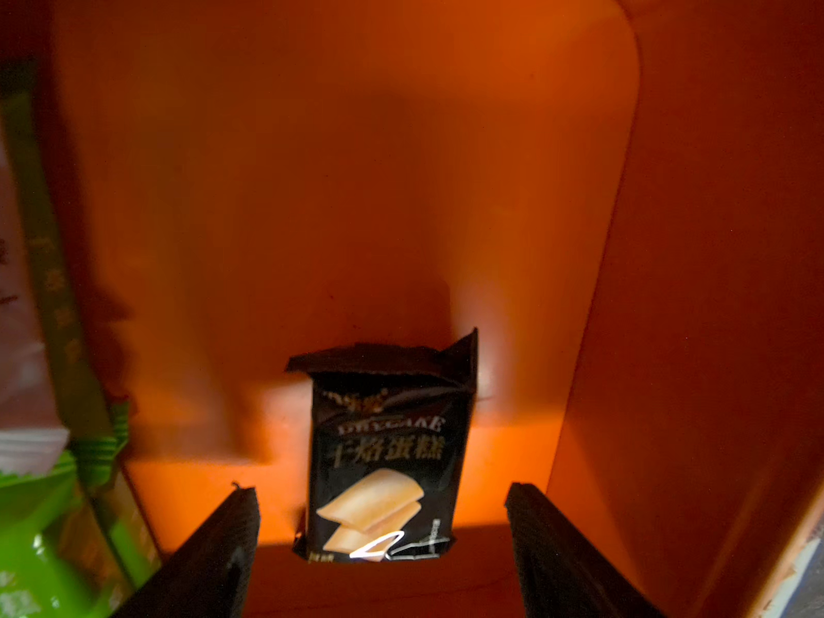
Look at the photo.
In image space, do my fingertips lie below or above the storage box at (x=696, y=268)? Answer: Below.
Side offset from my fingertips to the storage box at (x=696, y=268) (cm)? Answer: Right 6.3 centimetres.
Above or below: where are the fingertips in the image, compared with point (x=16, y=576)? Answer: Above.
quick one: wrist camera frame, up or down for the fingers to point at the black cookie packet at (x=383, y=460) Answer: Up.
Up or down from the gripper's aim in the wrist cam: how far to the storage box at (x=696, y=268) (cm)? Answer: Up 6.3 centimetres.
